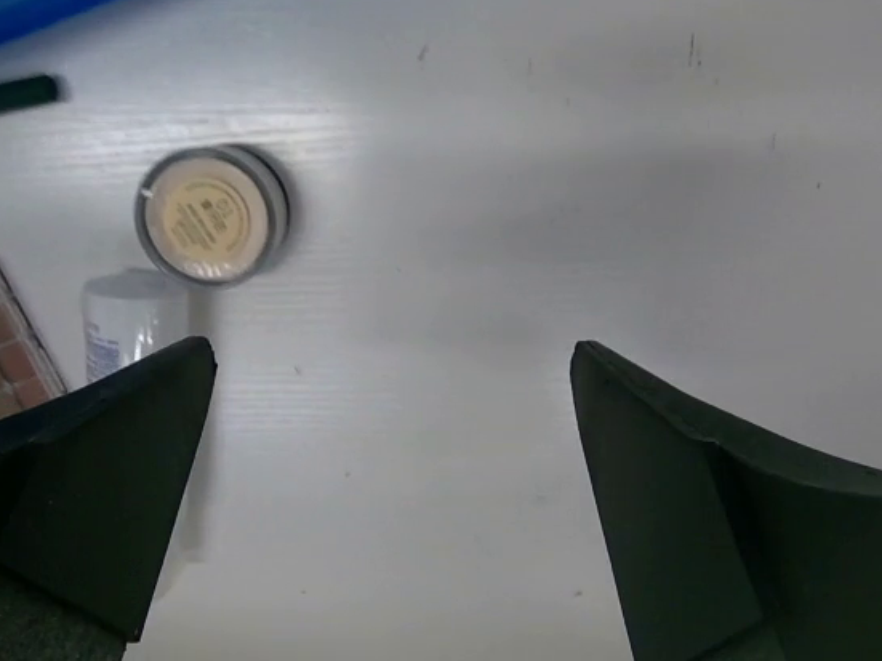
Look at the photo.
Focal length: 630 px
The estimated depth of the dark pencil from the camera is 273 millimeters.
Compared with the jaws, the dark pencil is off to the left.
